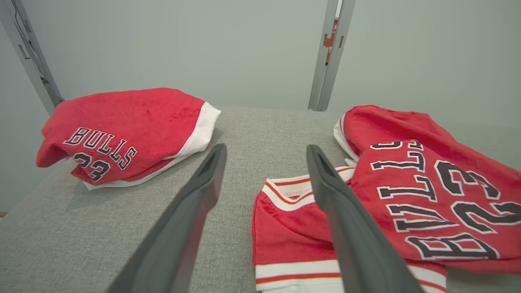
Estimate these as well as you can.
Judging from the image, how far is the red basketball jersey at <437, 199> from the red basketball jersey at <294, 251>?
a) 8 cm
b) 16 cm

b

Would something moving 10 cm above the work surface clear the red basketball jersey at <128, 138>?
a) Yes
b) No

a

